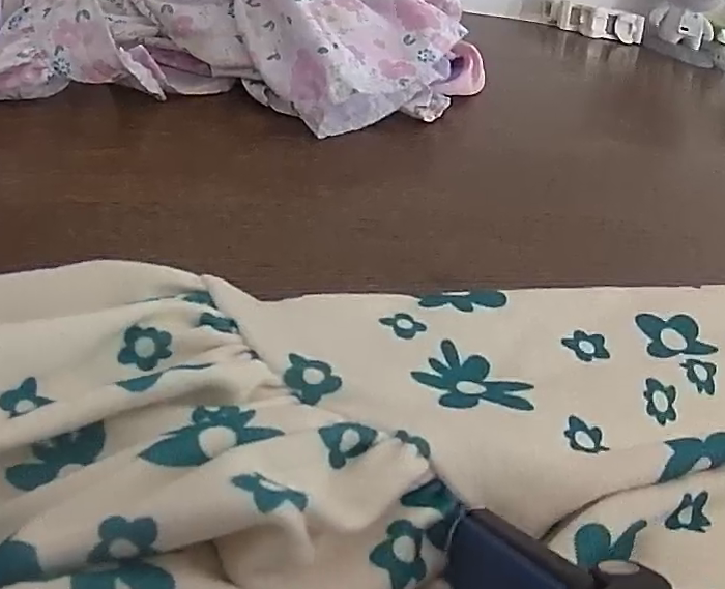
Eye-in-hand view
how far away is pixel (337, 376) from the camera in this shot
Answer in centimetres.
Looking through the camera, pixel (337, 376) is about 18.7cm away.
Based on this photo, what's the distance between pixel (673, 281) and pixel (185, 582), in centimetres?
Going straight from pixel (673, 281) to pixel (185, 582) covers 24.6cm.
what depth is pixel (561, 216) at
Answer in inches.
In this image, the depth of pixel (561, 216) is roughly 13.1in.
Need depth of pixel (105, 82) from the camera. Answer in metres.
The distance between the lens and pixel (105, 82) is 0.367m.
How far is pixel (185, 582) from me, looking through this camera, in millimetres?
Pixel (185, 582) lies at roughly 122mm from the camera.
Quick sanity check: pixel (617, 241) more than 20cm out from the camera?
Yes
